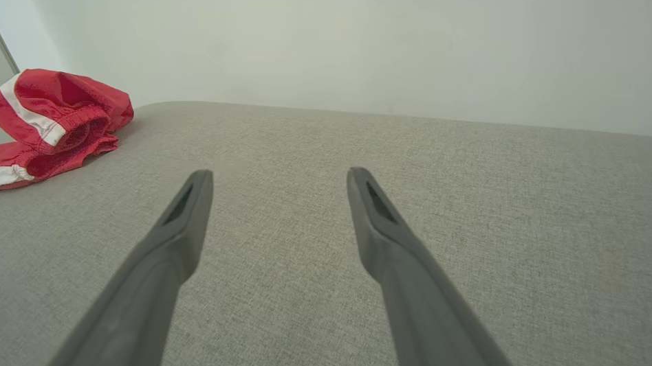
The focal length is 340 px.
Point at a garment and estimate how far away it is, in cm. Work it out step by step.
Position in the image: (60, 112)
Edge pixels: (23, 71), (60, 172)
Apparent size = √((60 - 23)² + (172 - 71)²) = 108 px
Actual size ≈ 12.3 cm
Depth = focal length × actual size / apparent size = 340 × 12.3 / 108 = 38.7 cm
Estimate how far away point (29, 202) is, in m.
0.38
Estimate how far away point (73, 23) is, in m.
0.93
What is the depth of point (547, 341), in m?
0.15
